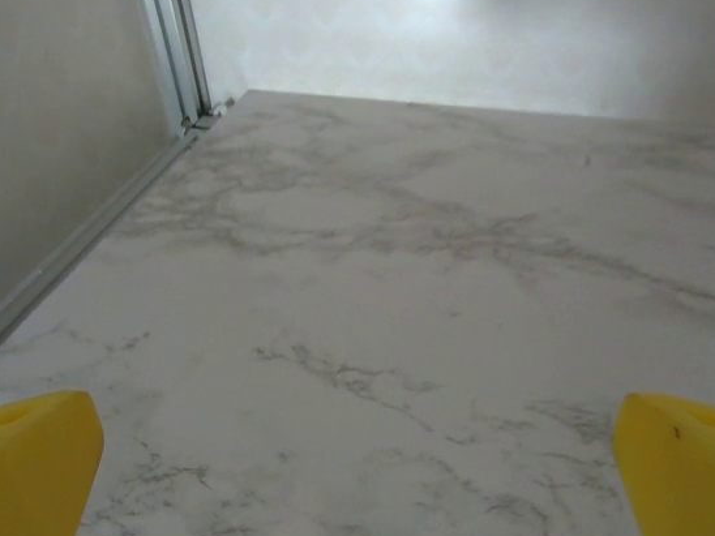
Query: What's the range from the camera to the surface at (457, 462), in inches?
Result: 8.8 inches
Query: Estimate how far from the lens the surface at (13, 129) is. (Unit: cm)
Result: 35.3 centimeters
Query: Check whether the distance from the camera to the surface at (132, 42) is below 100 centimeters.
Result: yes
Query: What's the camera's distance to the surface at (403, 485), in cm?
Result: 21.7 centimeters
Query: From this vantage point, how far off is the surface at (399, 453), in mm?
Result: 228 millimeters
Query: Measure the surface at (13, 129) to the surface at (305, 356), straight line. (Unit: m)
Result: 0.274 meters
